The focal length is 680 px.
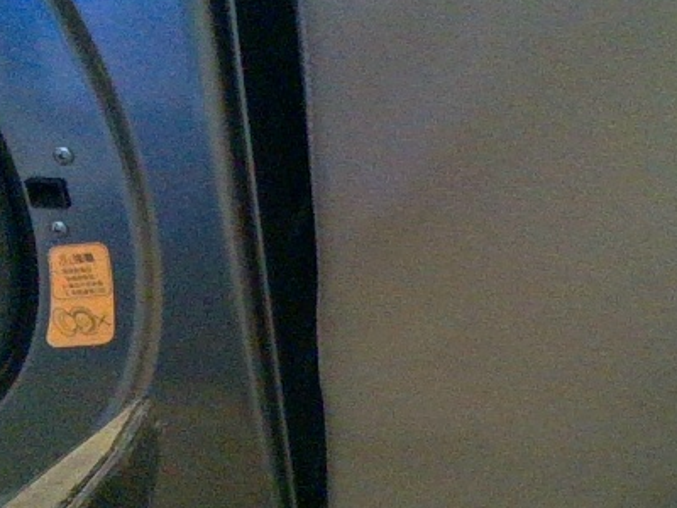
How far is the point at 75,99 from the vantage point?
0.271 metres

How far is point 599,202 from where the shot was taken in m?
0.287

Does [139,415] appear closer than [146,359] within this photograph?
Yes

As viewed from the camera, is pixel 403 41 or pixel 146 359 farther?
pixel 146 359

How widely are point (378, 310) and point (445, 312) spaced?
0.033m

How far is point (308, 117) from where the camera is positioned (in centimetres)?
28.9

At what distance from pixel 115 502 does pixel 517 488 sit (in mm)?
345

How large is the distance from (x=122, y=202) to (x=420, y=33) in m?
0.143

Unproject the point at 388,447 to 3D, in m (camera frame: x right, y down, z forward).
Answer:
(0.029, 0.110, 0.383)

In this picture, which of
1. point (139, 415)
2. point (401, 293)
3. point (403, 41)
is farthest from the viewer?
point (401, 293)

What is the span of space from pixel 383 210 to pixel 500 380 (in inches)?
4.45

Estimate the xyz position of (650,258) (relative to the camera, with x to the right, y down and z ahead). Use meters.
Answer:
(0.142, 0.002, 0.299)

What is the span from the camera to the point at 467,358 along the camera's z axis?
0.340 metres

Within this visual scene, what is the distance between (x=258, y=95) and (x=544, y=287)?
0.513ft

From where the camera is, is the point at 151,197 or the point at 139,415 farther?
the point at 151,197

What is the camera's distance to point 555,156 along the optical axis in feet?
0.915

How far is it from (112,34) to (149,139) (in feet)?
0.139

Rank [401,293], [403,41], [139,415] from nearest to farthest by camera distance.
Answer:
[139,415] < [403,41] < [401,293]

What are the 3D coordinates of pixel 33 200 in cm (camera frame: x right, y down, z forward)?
(-13.2, -2.3, 29.7)

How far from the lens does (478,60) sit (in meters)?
0.262

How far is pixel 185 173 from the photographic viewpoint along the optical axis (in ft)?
0.928

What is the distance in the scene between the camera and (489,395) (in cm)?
35.1

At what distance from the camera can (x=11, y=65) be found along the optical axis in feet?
0.876
